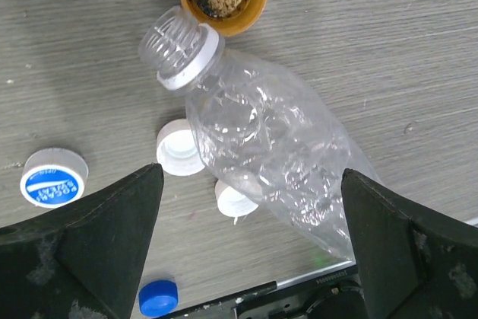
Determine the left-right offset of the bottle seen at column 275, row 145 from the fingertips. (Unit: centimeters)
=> Right 1.2 centimeters
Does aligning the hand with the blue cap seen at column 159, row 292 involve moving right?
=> No
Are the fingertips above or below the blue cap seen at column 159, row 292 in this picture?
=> Above
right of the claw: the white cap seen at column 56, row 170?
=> No
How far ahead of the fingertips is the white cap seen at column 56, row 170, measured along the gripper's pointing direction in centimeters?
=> 1.0 centimeters
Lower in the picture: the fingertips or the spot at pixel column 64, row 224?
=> The spot at pixel column 64, row 224
